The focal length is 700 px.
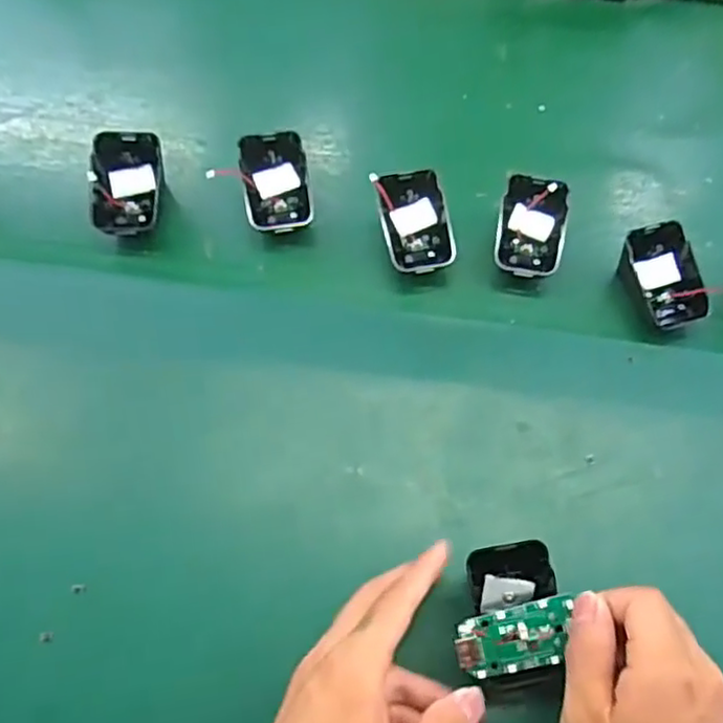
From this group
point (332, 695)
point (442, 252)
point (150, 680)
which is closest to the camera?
point (332, 695)

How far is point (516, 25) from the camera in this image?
0.710 m

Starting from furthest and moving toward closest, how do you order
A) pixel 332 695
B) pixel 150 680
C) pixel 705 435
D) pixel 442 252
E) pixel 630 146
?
pixel 630 146, pixel 442 252, pixel 705 435, pixel 150 680, pixel 332 695

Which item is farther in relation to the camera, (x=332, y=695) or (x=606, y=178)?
(x=606, y=178)

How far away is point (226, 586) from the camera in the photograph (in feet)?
1.287

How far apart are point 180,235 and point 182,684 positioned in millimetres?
294

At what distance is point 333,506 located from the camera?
40.2cm

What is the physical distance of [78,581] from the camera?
1.271ft

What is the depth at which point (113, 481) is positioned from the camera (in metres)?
0.413

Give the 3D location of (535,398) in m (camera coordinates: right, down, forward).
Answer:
(0.110, 0.024, 0.425)

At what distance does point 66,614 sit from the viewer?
1.245ft

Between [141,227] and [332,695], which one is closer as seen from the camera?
[332,695]

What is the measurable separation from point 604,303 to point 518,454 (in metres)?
0.133

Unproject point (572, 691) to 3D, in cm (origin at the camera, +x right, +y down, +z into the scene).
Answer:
(9.6, 15.0, 29.8)

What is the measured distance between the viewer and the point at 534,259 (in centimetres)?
47.3

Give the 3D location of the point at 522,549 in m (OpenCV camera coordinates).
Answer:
(0.083, 0.097, 0.344)

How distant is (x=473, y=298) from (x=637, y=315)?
0.370 ft

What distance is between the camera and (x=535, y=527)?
38.7 centimetres

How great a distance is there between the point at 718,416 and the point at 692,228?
0.157 m

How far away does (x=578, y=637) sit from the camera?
312 mm

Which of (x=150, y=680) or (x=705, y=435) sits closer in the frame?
(x=150, y=680)

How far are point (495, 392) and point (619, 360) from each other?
0.084 metres

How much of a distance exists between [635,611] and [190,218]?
1.278 feet
